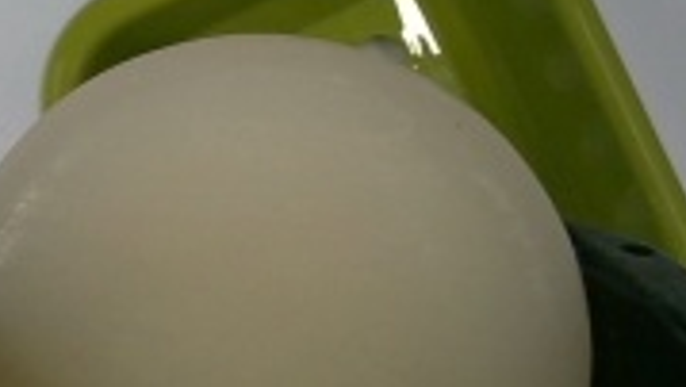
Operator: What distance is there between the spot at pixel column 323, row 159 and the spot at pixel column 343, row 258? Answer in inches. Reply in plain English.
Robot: A string stretched from the spot at pixel column 323, row 159 to the spot at pixel column 343, row 258 would measure 0.3 inches.
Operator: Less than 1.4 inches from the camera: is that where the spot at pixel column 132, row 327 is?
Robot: No.
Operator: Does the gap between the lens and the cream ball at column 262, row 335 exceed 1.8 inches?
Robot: Yes.
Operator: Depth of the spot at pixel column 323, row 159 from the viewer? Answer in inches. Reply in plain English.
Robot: The spot at pixel column 323, row 159 has a depth from the camera of 2.9 inches.
